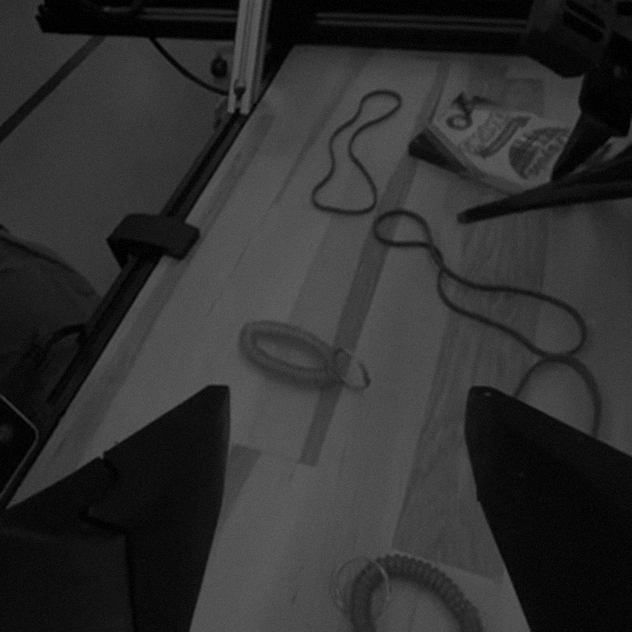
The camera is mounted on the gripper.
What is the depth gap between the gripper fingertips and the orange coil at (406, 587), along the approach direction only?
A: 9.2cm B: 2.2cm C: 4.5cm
A: 9.2cm
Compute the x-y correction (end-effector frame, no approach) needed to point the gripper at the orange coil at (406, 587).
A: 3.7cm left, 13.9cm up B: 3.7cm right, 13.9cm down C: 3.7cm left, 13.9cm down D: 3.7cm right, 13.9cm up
B: 3.7cm right, 13.9cm down
